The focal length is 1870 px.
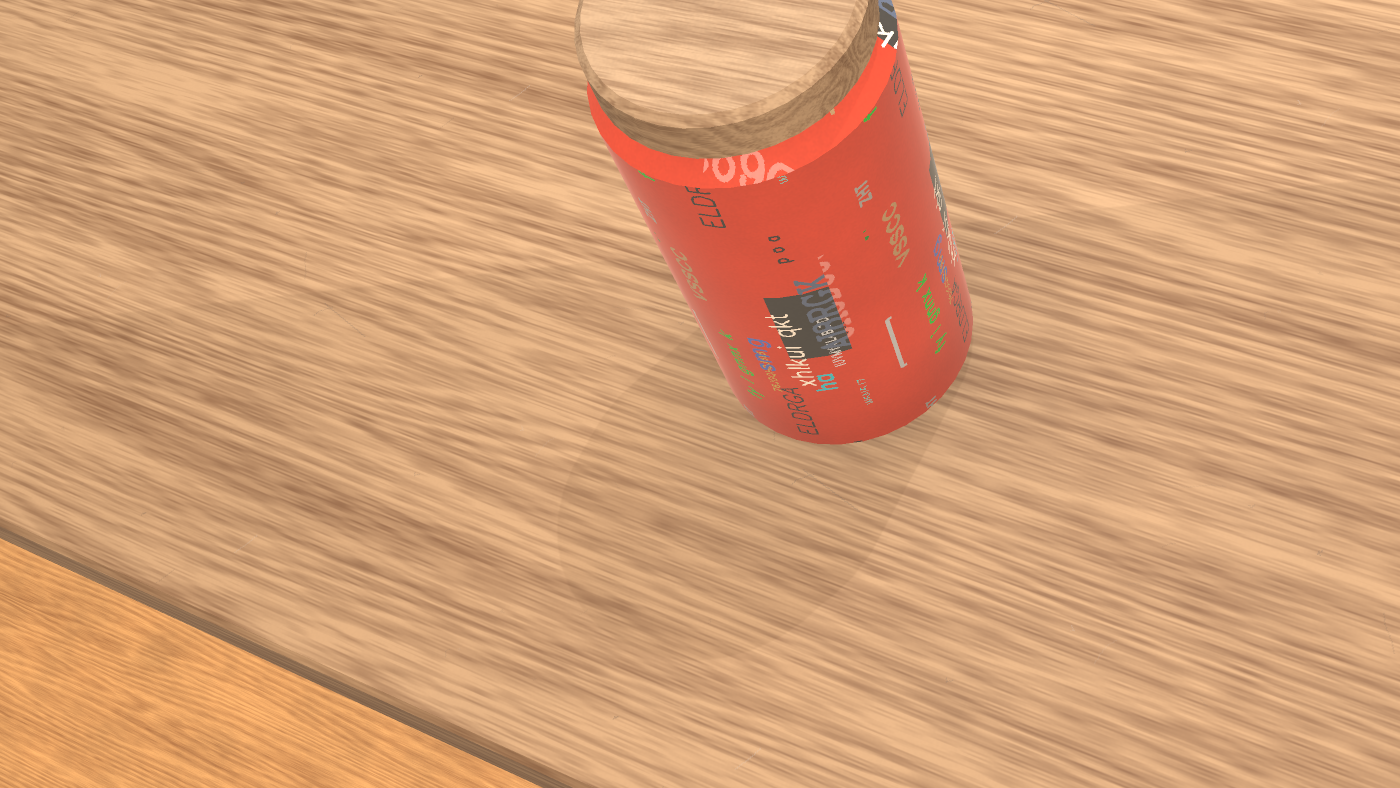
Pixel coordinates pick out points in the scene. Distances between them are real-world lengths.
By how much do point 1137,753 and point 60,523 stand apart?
1.068ft

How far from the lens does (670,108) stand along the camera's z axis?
389mm

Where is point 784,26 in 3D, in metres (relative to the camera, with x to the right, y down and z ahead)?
(0.018, -0.077, 0.391)

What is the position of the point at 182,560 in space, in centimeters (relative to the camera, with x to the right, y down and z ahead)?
(-15.2, 4.9, 55.0)

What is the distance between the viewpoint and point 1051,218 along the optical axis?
52.8 cm

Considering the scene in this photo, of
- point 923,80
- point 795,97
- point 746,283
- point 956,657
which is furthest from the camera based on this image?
point 923,80

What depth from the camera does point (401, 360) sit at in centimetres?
56.3

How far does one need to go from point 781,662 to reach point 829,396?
0.231 feet

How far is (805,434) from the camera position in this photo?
0.50 meters

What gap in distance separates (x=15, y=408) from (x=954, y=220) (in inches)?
11.87

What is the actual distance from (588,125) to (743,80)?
20.7cm

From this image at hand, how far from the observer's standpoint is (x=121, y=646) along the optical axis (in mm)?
1448

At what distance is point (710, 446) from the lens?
1.711ft

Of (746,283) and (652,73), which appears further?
(746,283)

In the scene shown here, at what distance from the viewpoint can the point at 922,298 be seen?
1.524ft

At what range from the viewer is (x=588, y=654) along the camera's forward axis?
50.1 centimetres

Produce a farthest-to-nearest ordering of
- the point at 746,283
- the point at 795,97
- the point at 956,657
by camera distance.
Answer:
1. the point at 956,657
2. the point at 746,283
3. the point at 795,97

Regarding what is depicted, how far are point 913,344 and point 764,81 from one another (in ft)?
0.36

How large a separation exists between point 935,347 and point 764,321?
0.06 metres

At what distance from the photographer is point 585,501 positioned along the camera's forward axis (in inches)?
20.61

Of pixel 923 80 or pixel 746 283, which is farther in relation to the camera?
pixel 923 80

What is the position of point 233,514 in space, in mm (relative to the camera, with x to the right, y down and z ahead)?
(-138, 36, 553)

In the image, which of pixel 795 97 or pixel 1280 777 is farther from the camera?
pixel 1280 777
